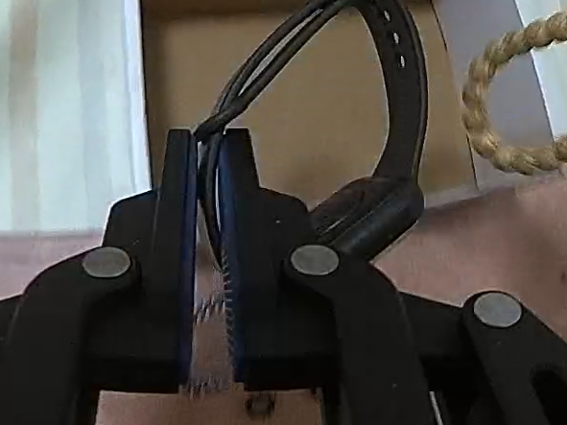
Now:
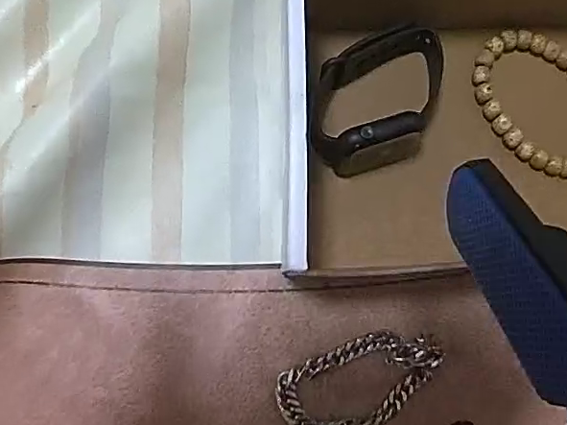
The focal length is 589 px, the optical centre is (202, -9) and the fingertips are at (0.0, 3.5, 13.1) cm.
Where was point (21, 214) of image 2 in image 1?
out of view
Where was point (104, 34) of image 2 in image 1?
out of view
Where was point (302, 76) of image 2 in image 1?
[139, 60]
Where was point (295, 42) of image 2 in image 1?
[131, 27]
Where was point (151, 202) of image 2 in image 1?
[10, 174]
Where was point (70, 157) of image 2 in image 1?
out of view
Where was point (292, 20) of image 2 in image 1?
[127, 7]
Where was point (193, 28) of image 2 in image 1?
[42, 8]
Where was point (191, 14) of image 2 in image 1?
out of view
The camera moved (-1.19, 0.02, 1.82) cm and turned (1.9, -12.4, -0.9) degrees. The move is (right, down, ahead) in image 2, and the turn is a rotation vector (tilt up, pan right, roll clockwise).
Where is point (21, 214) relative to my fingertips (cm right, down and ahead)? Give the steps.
Match in image 1: out of view, so can't triangulate
Estimated depth ≈ 22.7 cm
Right of the camera ≈ -7.6 cm
Down from the camera ≈ 9.4 cm
From the fingertips = (right, down, depth) - fingertips = (-7.6, 9.4, 22.7) - (0.0, 3.5, 13.1) = (-7.6, 5.9, 9.6) cm
Would the fingertips close on that exact spot? no
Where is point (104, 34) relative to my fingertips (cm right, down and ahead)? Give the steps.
Match in image 1: out of view, so can't triangulate
Estimated depth ≈ 27.0 cm
Right of the camera = (x - centre x) × depth / focal length = (104 - 202) × 27.0 / 589 = -4.5 cm
Down from the camera = (y - centre y) × depth / focal length = (34 - (-9)) × 27.0 / 589 = 2.0 cm
From the fingertips = (right, down, depth) - fingertips = (-4.5, 2.0, 27.0) - (0.0, 3.5, 13.1) = (-4.5, -1.5, 13.9) cm
Would the fingertips close on that exact spot? no
